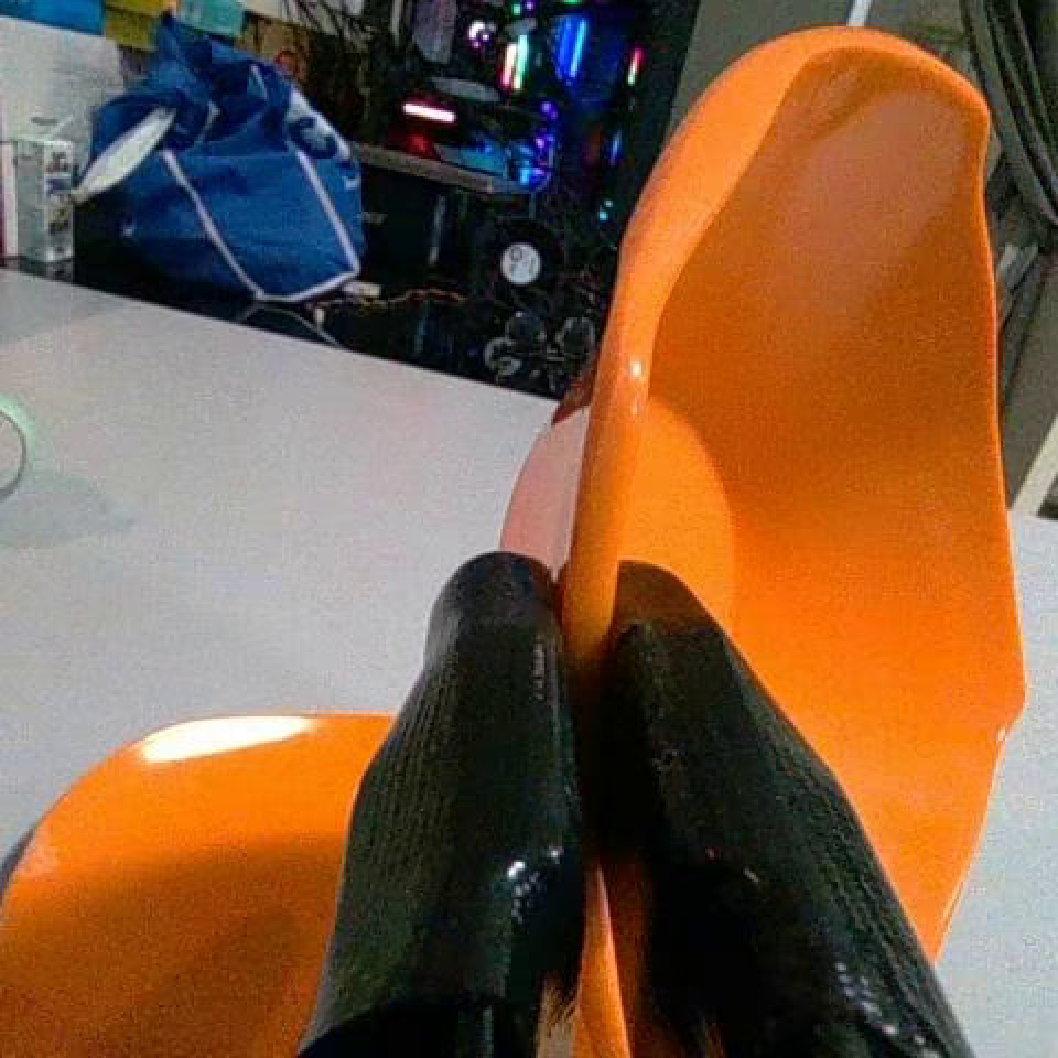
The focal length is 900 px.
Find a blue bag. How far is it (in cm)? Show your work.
Location: (241, 186)
Edge pixels: (185, 281), (283, 74)
Apparent span = √((283 − 185)² + (281 − 74)²) = 229 px
True span ≈ 22.2 cm
Depth = focal length × true span / apparent span = 900 × 22.2 / 229 = 87.2 cm
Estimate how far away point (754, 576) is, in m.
0.195
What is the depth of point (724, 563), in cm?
19.1
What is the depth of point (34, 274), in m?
0.853
